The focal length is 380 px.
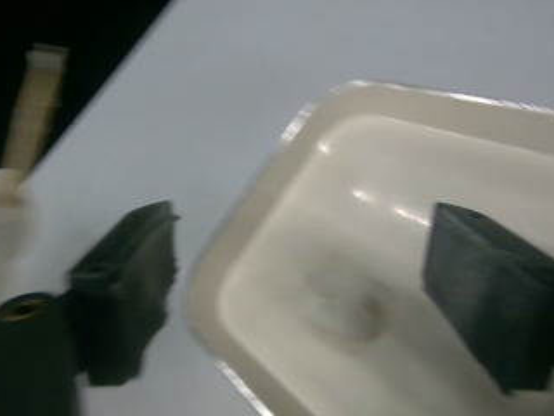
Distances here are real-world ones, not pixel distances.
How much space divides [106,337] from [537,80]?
0.20 m

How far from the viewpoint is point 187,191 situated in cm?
25.1

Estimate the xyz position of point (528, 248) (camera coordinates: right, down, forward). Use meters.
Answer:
(0.052, 0.008, 0.079)

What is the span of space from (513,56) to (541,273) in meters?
0.15

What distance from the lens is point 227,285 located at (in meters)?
0.19

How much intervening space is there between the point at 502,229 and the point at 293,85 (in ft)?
0.62

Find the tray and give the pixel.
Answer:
(260, 174)

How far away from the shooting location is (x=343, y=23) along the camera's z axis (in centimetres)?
25.8

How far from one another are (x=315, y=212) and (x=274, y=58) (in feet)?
0.47

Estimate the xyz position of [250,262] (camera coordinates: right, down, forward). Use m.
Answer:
(-0.014, 0.028, 0.196)

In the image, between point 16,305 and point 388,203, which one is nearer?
point 16,305

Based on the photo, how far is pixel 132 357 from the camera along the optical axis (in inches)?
2.73

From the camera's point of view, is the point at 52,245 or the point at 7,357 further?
the point at 52,245

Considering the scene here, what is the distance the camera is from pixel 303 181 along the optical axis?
0.20 m

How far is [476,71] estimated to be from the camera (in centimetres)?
18.8

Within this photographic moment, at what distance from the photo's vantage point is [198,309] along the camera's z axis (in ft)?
0.59

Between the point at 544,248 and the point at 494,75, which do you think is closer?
the point at 544,248

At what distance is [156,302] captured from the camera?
82 mm
